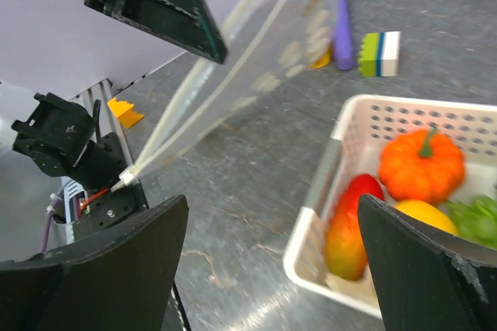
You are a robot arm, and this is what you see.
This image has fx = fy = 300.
Q1. To approach the pumpkin from its side facing toward the gripper, should you come in from the left or right, in the camera's view? Format: JSON
A1. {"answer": "left"}

Q2. Which way should the camera pan to push the basket located at (491,130) out of the frame as quickly as possible: left or right? Format: JSON
A2. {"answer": "left"}

Q3. Would cropping away the right half of the photo leave the yellow fruit located at (415,208) in it? Format: JSON
A3. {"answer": "no"}

Q4. Gripper yanks the pumpkin sideways, camera view: which way does it go, right or left? Format: JSON
A4. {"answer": "left"}

